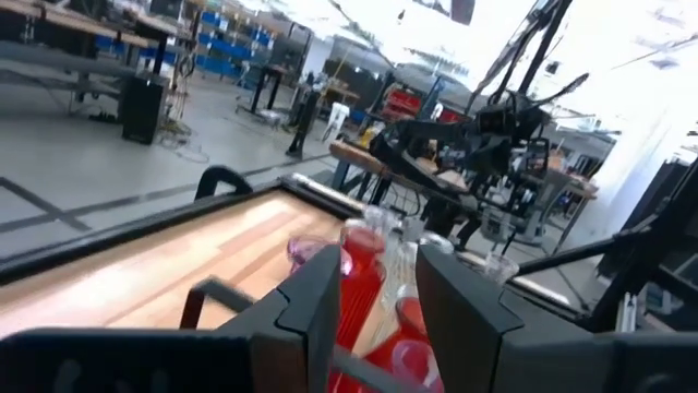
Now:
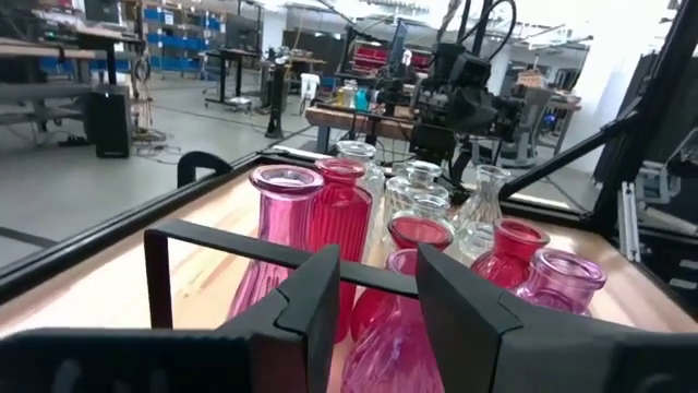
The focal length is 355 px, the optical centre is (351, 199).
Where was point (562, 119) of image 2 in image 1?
[576, 204]
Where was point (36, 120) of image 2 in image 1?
[76, 90]
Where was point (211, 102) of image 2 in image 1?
[241, 109]
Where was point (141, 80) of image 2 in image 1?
[183, 75]
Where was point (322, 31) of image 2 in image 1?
[362, 67]
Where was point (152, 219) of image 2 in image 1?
[165, 225]
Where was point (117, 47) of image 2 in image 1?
[169, 40]
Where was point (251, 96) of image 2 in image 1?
[281, 112]
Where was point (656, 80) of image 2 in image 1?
[674, 202]
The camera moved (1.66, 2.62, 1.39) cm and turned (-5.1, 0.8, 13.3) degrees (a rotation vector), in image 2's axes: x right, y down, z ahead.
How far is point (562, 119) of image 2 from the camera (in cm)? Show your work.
Match in image 1: (576, 204)
Lens distortion: small
With the camera's turn undone = (576, 204) rotated by (5.1, -0.8, -13.3) degrees = (563, 121)
Disparity in y = 121 - 119 = 2 px, too small to triangulate
Depth ≈ 471.6 cm
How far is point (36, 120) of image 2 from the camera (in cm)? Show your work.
Match in image 1: (76, 90)
Lens distortion: small
With the camera's turn undone = (76, 90) rotated by (5.1, -0.8, -13.3) degrees = (39, 123)
Disparity in x = 39 - 36 = 3 px, too small to triangulate
Depth ≈ 331.8 cm
